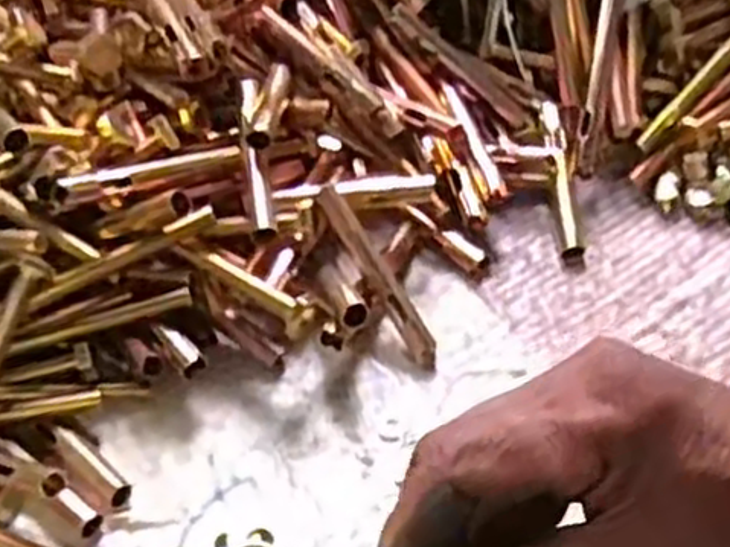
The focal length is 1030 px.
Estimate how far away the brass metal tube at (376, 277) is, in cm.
44.5
